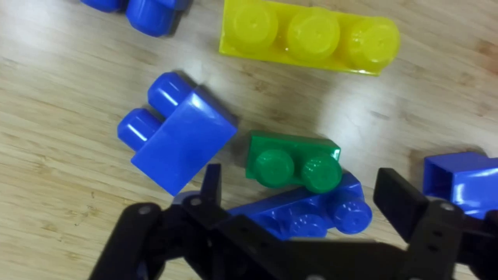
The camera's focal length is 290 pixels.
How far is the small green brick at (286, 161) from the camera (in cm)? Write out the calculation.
Actual size ≈ 6.1 cm
Opposite edges: (246, 157), (341, 168)
Apparent size = √((341 − 246)² + (168 − 157)²) = 96 px
Depth = focal length × actual size / apparent size = 290 × 6.1 / 96 = 18.4 cm
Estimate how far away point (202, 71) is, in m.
0.20
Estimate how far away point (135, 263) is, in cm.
8.1
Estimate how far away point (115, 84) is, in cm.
19.6
